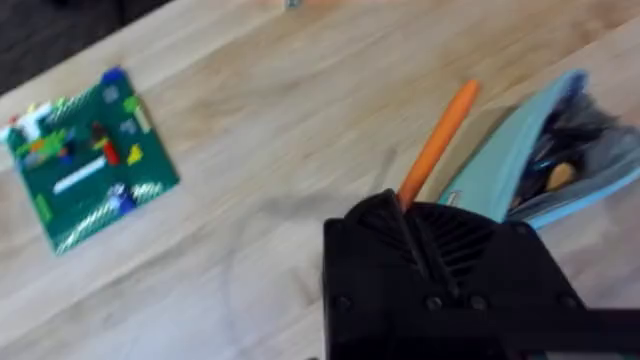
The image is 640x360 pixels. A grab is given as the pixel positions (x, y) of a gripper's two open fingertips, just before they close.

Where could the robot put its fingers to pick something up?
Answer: [[105, 202], [142, 193]]

